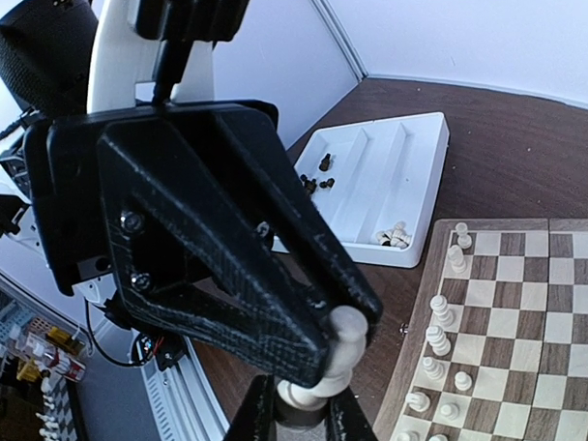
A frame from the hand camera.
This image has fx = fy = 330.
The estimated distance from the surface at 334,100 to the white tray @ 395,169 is 40.9 cm.
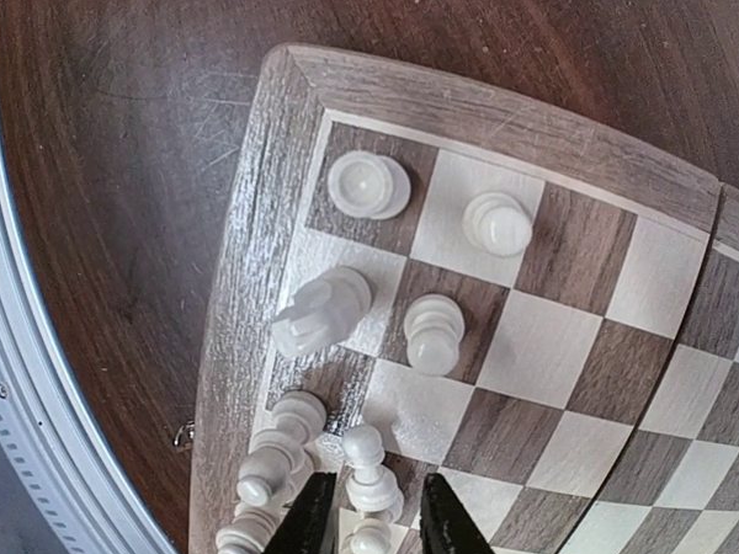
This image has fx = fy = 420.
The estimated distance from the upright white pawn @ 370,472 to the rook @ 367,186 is 8.2 cm.
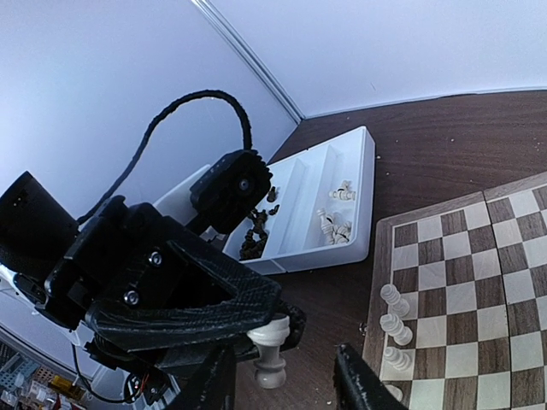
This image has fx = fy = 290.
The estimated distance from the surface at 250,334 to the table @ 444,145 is 43.8 cm.
